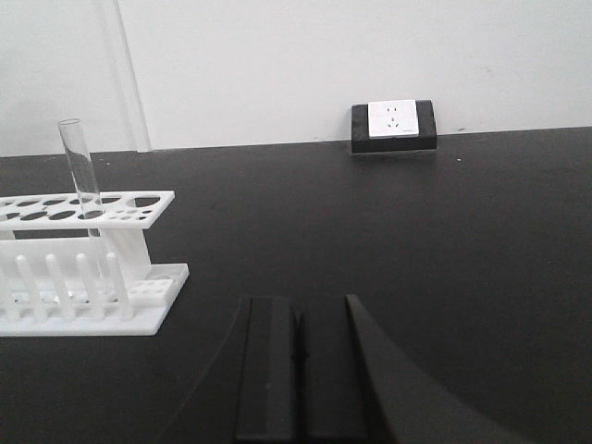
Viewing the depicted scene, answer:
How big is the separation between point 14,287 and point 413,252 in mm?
397

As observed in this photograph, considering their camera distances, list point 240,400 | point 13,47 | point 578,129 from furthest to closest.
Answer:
point 13,47 → point 578,129 → point 240,400

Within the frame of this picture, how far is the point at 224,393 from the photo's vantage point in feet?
0.255

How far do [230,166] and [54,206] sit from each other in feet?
1.307

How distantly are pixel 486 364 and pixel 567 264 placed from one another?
175 millimetres

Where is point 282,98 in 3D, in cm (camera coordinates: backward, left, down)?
(-88.5, 2.7, -21.3)

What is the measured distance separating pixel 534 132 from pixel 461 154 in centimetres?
17.6

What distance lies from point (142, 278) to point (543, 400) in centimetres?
34.7

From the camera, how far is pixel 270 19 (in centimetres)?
82.7

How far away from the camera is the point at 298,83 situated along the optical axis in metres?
0.869

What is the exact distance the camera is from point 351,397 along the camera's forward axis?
0.264 ft

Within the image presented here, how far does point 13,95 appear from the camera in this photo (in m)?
0.944

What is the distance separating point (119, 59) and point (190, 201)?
0.394 m

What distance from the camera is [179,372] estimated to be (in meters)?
0.351

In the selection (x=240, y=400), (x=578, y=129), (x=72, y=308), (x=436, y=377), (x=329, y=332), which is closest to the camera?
(x=240, y=400)

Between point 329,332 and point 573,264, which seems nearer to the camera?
point 329,332

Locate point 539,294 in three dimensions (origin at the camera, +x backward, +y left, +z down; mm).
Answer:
(-402, -211, 75)

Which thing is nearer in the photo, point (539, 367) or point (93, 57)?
point (539, 367)

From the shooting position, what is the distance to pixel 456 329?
36.8 centimetres

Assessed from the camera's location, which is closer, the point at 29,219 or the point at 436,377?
the point at 436,377

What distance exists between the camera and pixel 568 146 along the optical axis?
29.57 inches

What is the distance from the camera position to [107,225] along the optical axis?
393 mm

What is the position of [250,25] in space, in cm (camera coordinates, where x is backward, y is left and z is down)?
(-83.5, 8.4, -33.3)
